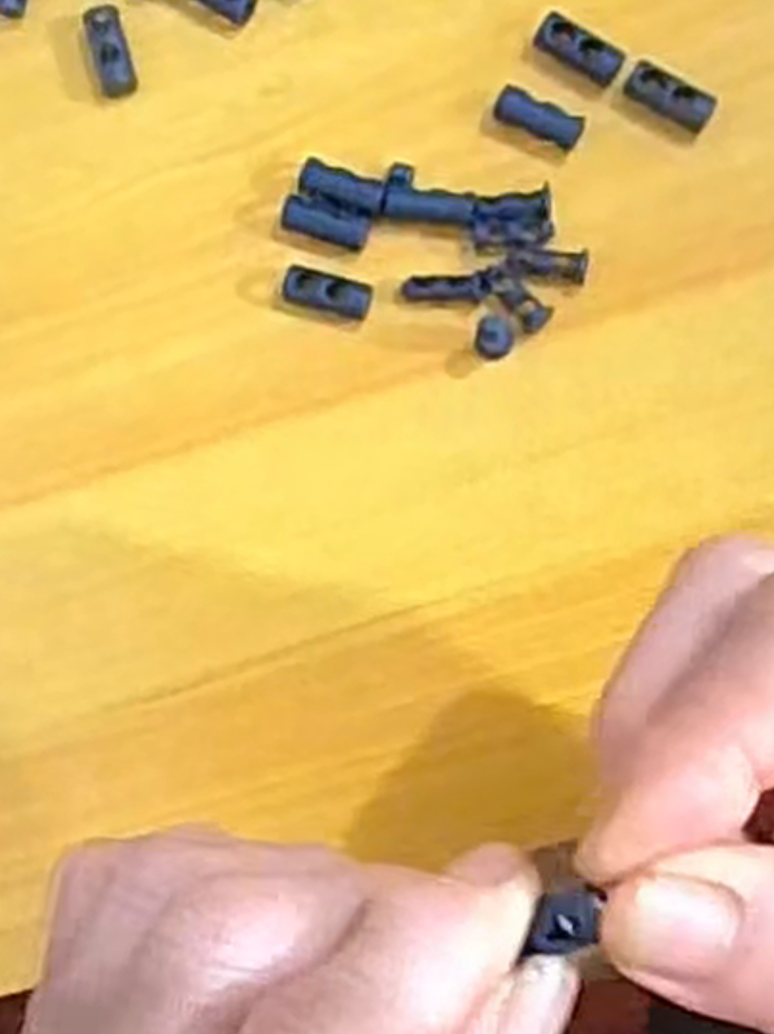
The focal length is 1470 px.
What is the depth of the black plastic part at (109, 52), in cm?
31.8
